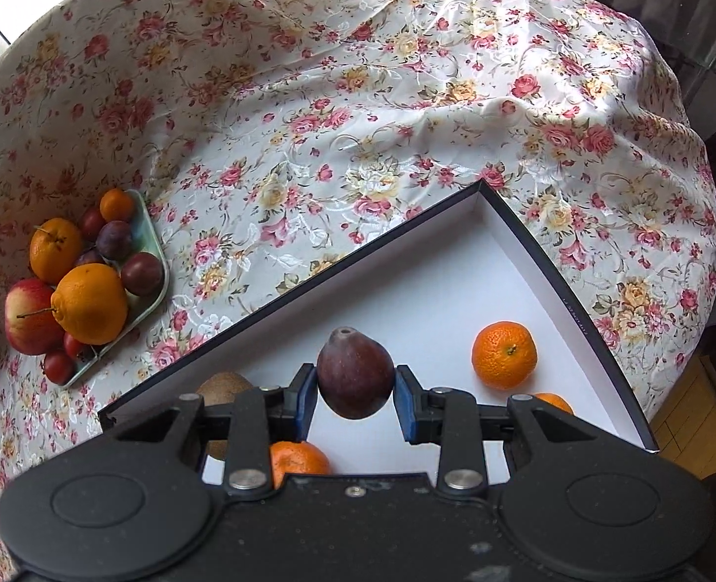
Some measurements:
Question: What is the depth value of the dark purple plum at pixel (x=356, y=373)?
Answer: Its depth is about 12 centimetres.

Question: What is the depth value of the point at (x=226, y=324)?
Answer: Its depth is about 26 centimetres.

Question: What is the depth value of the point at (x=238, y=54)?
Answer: Its depth is about 31 centimetres.

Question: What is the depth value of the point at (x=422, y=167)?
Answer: Its depth is about 27 centimetres.

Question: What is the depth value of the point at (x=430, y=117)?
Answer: Its depth is about 26 centimetres.

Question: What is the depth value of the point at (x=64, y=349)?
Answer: Its depth is about 27 centimetres.

